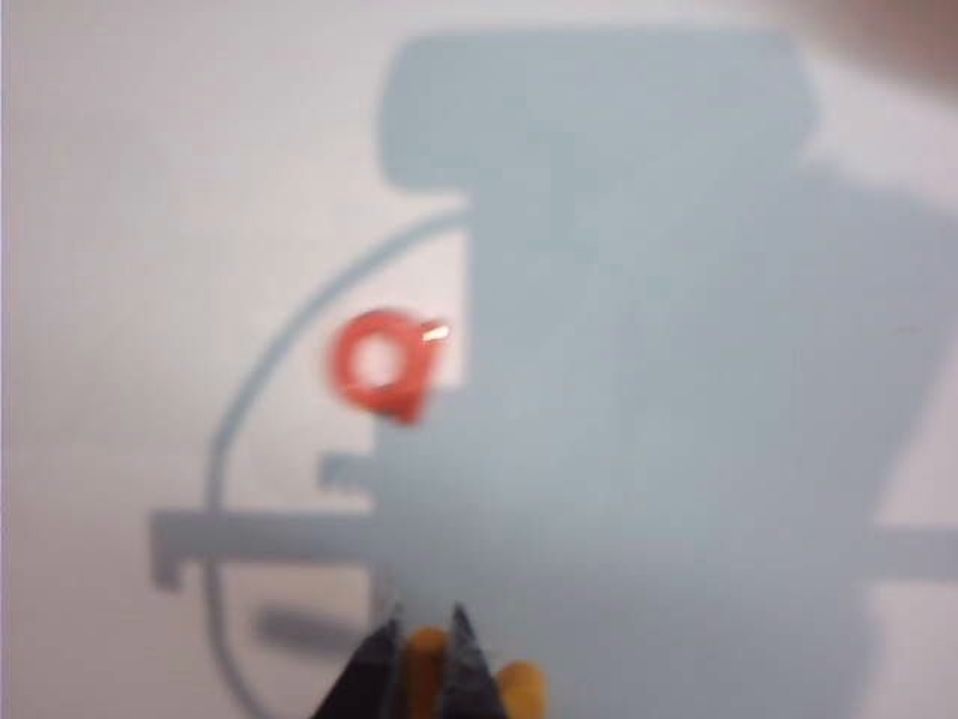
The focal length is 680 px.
For the red-orange letter at 386,364, the width is 0.9 inches.
The segment joining the yellow letter at 427,659 and the red-orange letter at 386,364 has a length of 2.5 inches.
The distance between the camera and the yellow letter at 427,659 comes out to 3.9 inches.
The distance from the camera to the red-orange letter at 386,364 is 5.6 inches.
